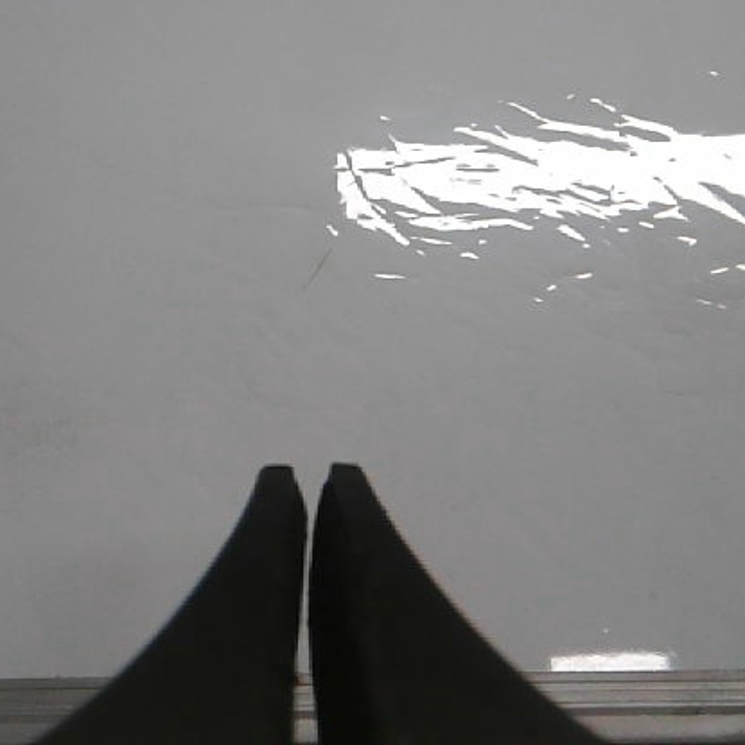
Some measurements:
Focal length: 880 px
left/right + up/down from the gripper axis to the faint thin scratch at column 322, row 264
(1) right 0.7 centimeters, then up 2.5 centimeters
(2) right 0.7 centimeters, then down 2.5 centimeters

(2) right 0.7 centimeters, then down 2.5 centimeters

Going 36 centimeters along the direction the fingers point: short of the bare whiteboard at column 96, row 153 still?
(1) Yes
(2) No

(2) No

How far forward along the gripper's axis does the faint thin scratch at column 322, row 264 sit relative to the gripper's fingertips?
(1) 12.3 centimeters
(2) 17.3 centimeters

(2) 17.3 centimeters

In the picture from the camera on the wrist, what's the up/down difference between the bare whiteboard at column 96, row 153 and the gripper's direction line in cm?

up 0.6 centimeters

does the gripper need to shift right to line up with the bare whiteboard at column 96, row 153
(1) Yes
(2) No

(2) No

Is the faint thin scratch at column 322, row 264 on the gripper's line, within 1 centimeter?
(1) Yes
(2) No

(2) No

